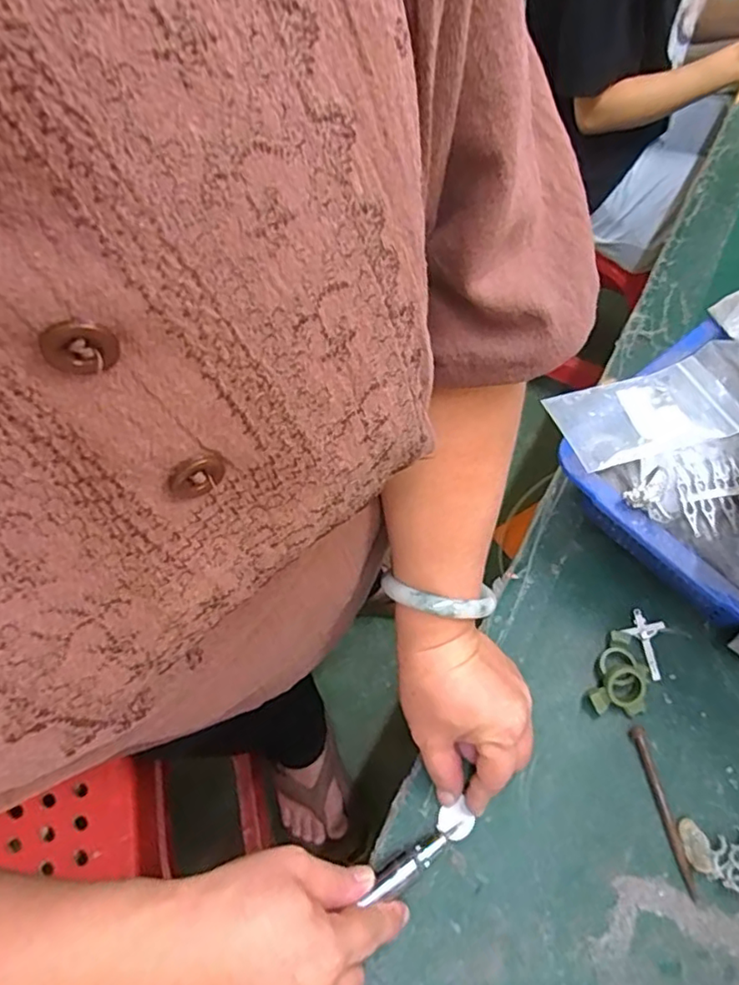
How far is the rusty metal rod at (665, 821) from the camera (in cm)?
36.6
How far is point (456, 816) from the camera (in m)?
0.352
